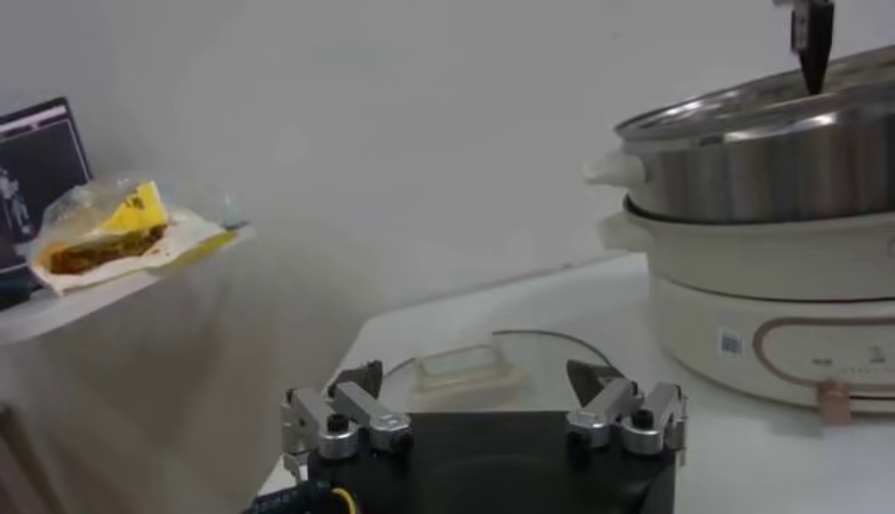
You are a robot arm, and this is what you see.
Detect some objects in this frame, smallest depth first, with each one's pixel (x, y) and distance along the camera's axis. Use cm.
1. stainless steel steamer pot: [765, 150], 27.8 cm
2. white electric cooker: [761, 213], 29.4 cm
3. plastic food bag: [99, 231], 46.3 cm

